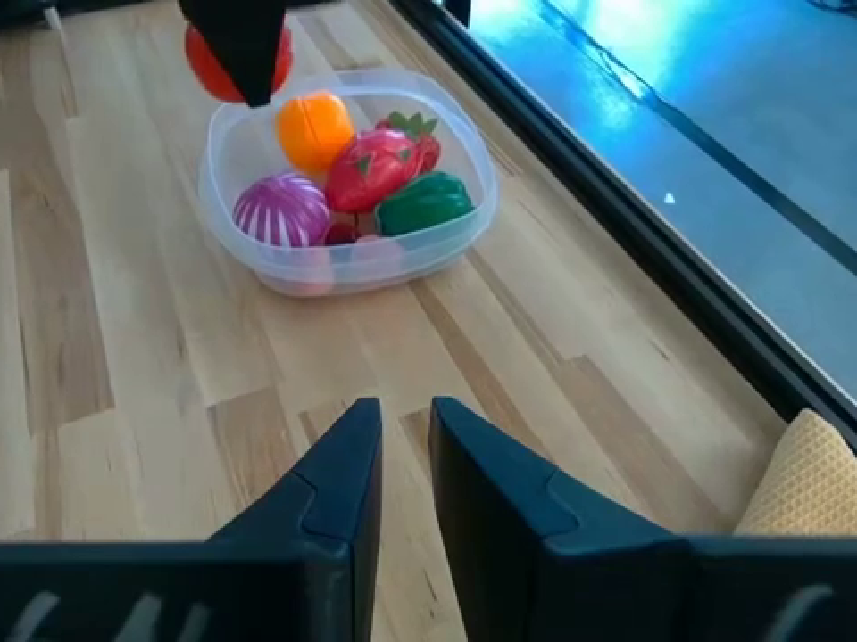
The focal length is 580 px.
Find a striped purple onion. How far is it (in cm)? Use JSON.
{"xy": [281, 205], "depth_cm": 34.3}
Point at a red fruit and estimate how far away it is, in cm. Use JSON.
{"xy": [375, 166], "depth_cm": 35.0}
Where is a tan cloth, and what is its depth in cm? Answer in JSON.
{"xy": [820, 498], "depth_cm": 24.8}
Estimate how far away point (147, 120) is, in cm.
45.3
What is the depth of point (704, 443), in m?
0.291
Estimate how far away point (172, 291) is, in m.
0.350
